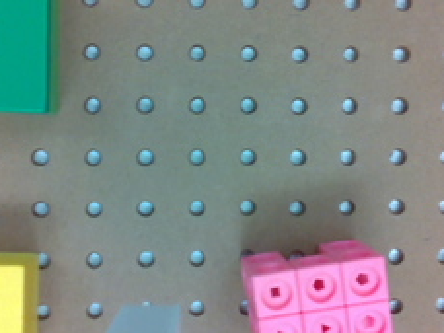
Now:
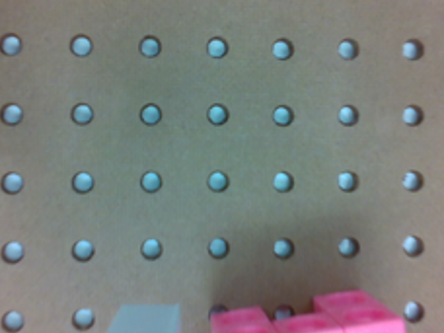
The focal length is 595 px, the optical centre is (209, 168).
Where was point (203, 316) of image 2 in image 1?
[235, 258]
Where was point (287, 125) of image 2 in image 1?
[301, 114]
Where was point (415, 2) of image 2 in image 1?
[405, 17]
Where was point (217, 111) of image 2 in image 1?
[247, 103]
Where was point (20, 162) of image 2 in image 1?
[99, 142]
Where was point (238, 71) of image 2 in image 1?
[264, 71]
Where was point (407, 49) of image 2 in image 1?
[397, 54]
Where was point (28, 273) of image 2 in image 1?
[105, 224]
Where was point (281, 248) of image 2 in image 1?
[295, 207]
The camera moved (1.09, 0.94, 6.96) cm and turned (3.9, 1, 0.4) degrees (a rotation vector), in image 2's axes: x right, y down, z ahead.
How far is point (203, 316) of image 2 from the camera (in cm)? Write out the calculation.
Match in image 1: (235, 258)
Lens distortion: small
Corrected for the turn = (235, 258) rotated by (-3.9, -1, -0.4) degrees = (226, 300)
Shift in x = 226 - 203 = 23 px
Pixels from centre = 226 - 209 = 17 px
Depth = (focal length * move right - pixels from centre * move ahead) / shift = (595 * 1.09 - 17 * 6.96) / 23 = (648.55 - 118.32) / 23 = 530.23 / 23 = 23.1 cm
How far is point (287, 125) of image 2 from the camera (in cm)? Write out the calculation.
Match in image 1: (301, 114)
Lens distortion: small
Corrected for the turn = (301, 114) rotated by (-3.9, -1, -0.4) degrees = (290, 154)
Shift in y = 154 - 125 = 29 px
Pixels from centre = 154 - 168 = -14 px
Depth = (focal length * move down - pixels from centre * move ahead) / shift = (595 * 0.94 - (-14) * 6.96) / 29 = (559.3 - (-97.44)) / 29 = 656.74 / 29 = 22.6 cm
